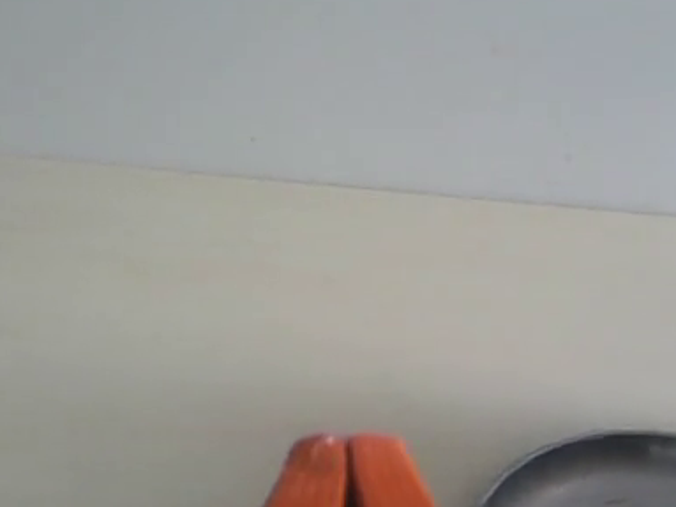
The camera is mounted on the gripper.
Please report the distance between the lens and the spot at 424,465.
17.7 in
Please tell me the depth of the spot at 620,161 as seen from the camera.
27.1 in
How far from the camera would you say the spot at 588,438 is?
17.9 in
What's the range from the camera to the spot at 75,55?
25.0 in
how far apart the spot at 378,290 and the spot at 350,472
18.7 in
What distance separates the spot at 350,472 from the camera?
4.0 in
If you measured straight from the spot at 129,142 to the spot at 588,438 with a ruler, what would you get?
16.1 in
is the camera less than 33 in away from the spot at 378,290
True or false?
True
